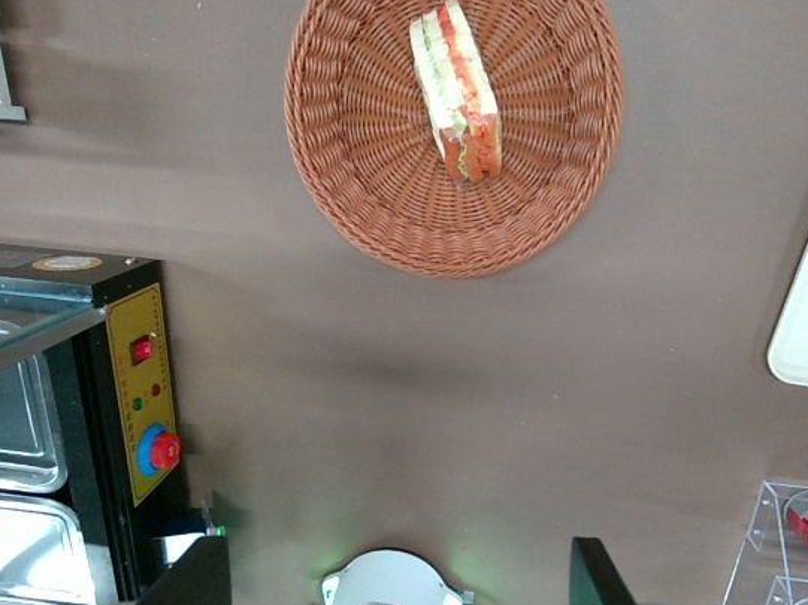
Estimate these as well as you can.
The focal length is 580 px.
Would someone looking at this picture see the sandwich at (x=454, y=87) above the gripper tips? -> Yes.
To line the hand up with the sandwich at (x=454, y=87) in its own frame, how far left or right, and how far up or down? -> Right 1.9 cm; up 21.3 cm.
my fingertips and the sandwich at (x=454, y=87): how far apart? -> 38.5 cm.
